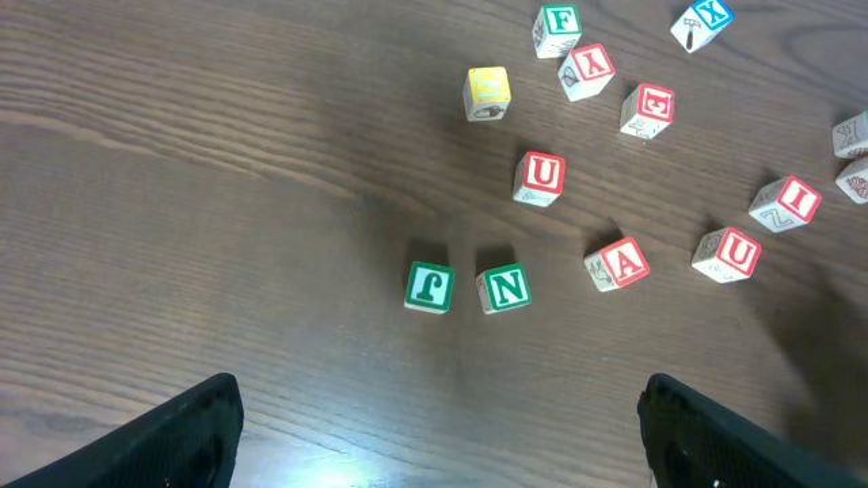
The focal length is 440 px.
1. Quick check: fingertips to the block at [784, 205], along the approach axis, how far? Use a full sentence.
The forward offset of the block at [784, 205] from the gripper's fingertips along the tool axis is 254 millimeters.
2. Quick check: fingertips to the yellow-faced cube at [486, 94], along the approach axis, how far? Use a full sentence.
The forward offset of the yellow-faced cube at [486, 94] from the gripper's fingertips along the tool axis is 293 millimeters.
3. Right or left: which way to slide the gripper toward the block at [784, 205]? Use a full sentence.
Relative to the gripper, the block at [784, 205] is on the right.
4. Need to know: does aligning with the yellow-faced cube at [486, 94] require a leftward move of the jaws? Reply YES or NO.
NO
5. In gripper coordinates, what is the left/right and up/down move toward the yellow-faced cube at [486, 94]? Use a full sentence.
The sideways and vertical offset from the gripper's axis to the yellow-faced cube at [486, 94] is 39 millimeters right and 26 millimeters up.
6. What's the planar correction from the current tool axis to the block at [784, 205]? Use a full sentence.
To center the block at [784, 205] on the tool axis, the gripper moves 276 millimeters right and 52 millimeters down.
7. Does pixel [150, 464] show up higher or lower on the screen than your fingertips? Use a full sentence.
Pixel [150, 464] is lower in the camera image.
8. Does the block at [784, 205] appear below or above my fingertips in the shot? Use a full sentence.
The block at [784, 205] appears above the fingertips in the shot.
